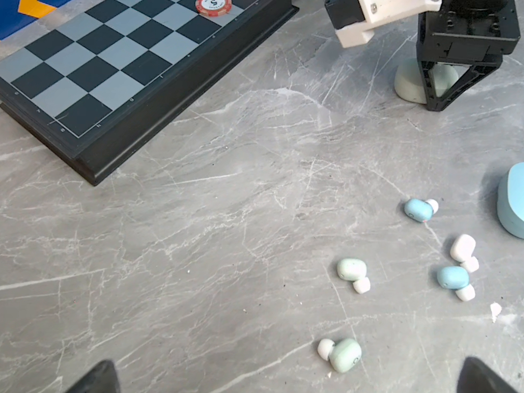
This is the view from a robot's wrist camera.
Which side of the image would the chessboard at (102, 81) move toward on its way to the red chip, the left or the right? right
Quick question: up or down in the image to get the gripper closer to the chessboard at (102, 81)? up
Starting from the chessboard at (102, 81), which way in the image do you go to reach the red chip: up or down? up
